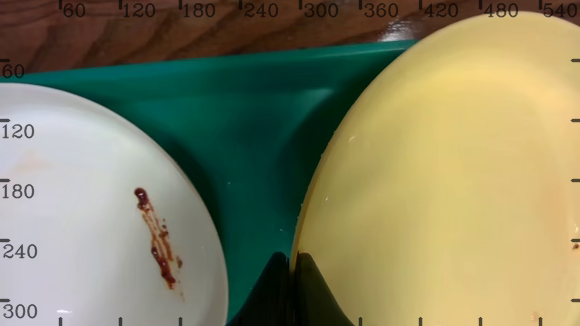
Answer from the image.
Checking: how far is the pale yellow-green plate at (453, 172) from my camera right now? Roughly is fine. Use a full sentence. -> In this image, the depth of the pale yellow-green plate at (453, 172) is roughly 12cm.
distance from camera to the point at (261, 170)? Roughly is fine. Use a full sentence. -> Looking through the camera, the point at (261, 170) is about 15cm away.
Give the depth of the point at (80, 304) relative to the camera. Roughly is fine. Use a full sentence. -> Seen from the camera, the point at (80, 304) lies at a depth of 17cm.
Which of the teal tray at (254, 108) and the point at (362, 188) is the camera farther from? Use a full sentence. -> For the teal tray at (254, 108) versus the point at (362, 188), the deeper object is the teal tray at (254, 108).
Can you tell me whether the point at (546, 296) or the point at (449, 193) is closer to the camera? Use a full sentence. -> Looking at the point at (546, 296) and the point at (449, 193), what sits nearer the lens is the point at (449, 193).
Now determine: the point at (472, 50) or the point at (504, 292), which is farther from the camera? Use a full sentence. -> Checking the point at (472, 50) against the point at (504, 292), the farther from the camera turns out to be the point at (504, 292).
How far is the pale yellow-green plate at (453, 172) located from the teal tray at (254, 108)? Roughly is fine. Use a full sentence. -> The distance of the pale yellow-green plate at (453, 172) from the teal tray at (254, 108) is about 9cm.
